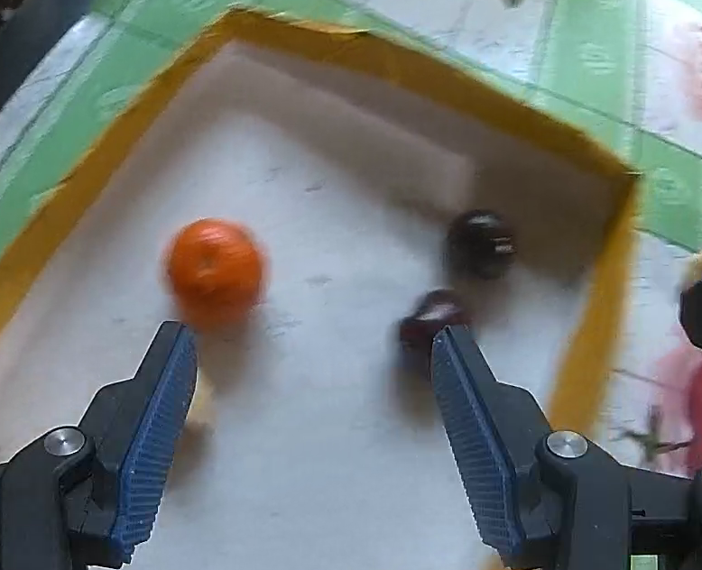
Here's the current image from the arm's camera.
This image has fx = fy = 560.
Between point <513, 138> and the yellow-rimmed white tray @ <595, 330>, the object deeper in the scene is point <513, 138>.
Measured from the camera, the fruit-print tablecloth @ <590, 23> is 27 cm away.
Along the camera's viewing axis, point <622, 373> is 21 cm out.
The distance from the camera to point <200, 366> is 19 cm.
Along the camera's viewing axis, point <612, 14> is 28 cm out.
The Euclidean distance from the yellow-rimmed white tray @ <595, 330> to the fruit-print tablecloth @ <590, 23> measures 19 cm.
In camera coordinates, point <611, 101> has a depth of 25 cm.
